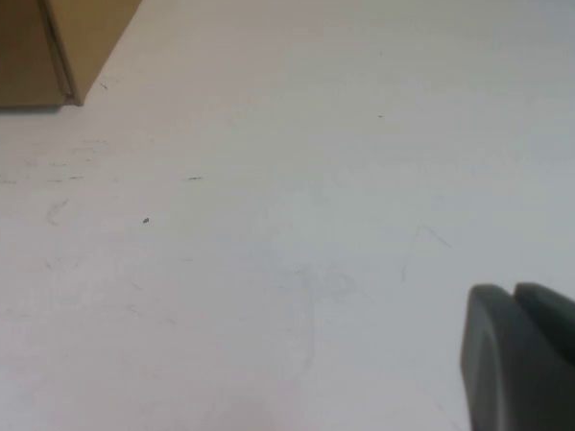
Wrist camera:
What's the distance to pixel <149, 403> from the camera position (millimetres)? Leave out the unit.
249
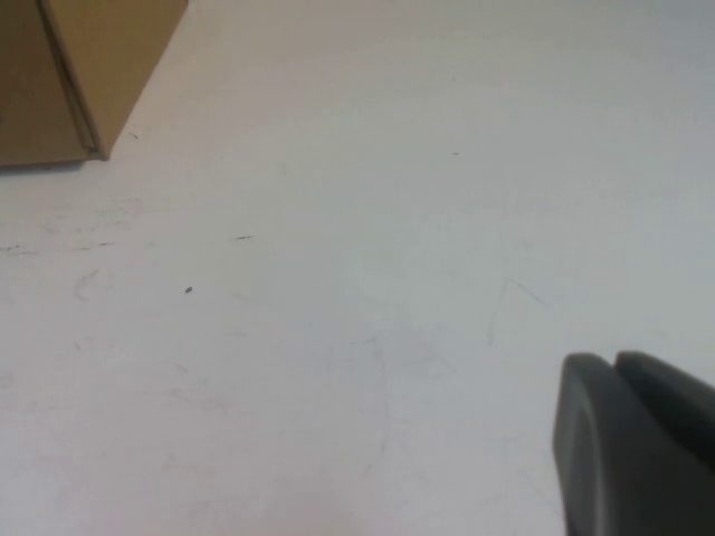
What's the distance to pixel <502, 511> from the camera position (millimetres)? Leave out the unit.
240
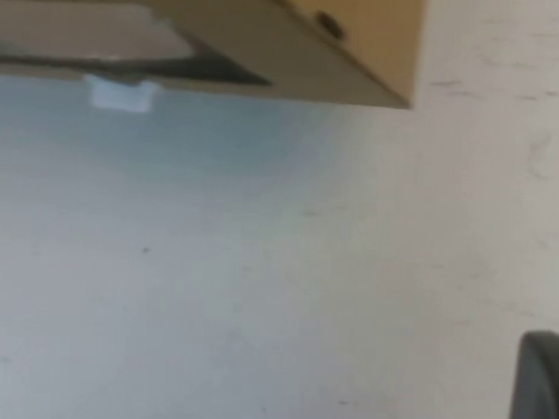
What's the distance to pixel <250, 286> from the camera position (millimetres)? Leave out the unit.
418
